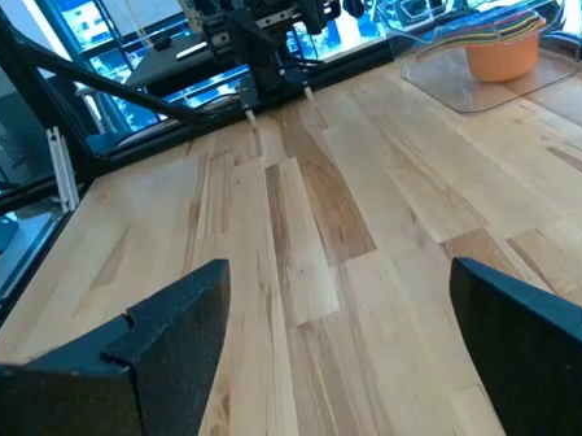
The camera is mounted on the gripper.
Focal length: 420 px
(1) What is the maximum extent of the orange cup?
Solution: 78 mm
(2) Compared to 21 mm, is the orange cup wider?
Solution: yes
